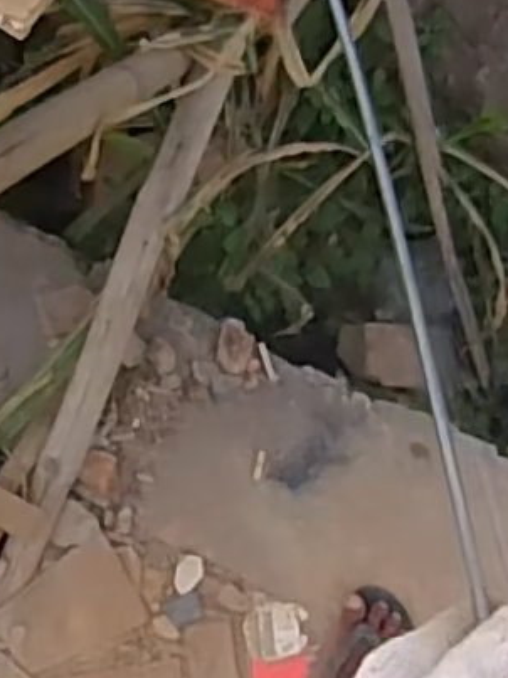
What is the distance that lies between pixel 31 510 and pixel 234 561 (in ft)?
0.97

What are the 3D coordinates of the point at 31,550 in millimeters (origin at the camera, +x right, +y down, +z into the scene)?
(-312, 295, 1391)

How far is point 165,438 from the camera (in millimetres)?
1464

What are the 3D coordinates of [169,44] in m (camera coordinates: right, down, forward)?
(-0.103, -0.355, 1.180)

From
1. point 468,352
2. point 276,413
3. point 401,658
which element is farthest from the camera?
point 468,352

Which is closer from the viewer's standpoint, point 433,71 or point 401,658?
point 401,658

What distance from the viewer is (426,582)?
4.557ft

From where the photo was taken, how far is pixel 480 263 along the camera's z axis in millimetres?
1797

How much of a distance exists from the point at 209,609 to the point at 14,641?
0.880 ft

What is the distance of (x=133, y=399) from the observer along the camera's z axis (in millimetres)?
1477

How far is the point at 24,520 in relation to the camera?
4.318ft

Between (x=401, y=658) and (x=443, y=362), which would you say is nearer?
(x=401, y=658)

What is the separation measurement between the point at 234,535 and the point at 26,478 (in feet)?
1.00

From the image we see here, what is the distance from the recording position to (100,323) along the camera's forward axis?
1.30 metres

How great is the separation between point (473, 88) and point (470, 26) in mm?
125

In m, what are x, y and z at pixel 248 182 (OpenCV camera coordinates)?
(-0.011, -0.261, 1.649)

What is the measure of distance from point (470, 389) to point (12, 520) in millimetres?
980

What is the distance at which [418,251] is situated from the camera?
193.7 cm

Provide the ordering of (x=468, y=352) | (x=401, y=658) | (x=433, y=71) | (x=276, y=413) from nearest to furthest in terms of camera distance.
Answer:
1. (x=401, y=658)
2. (x=276, y=413)
3. (x=433, y=71)
4. (x=468, y=352)

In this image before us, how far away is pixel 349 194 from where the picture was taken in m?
1.82

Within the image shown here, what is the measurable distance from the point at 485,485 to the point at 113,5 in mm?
831

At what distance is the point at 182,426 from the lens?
1471mm
